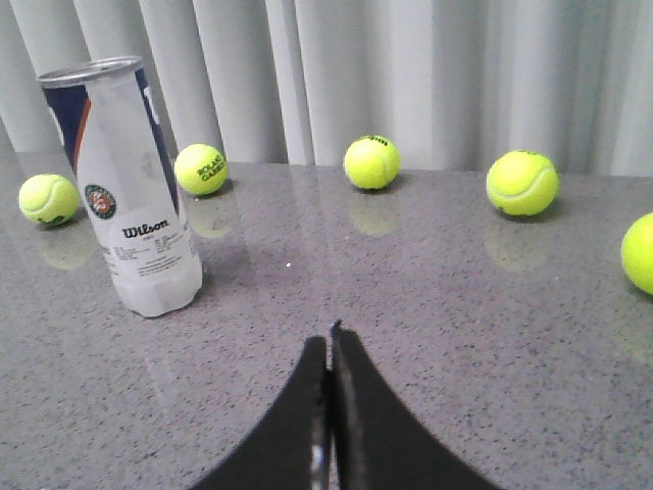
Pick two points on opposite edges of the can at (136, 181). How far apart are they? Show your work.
Physical size ≈ 6.9 cm
Edge pixels: (82, 201), (171, 170)
Size in the image = sqrt((171 - 82)^2 + (201 - 170)^2) = 94 px
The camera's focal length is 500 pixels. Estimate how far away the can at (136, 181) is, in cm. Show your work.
Depth = focal length * physical size / size in the image = 500 * 6.9 / 94 = 36.7 cm
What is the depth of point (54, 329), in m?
0.45
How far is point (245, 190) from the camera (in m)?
0.69
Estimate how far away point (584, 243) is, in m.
0.47
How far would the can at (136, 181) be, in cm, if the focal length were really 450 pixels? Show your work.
Depth = focal length * physical size / size in the image = 450 * 6.9 / 94 = 33.0 cm
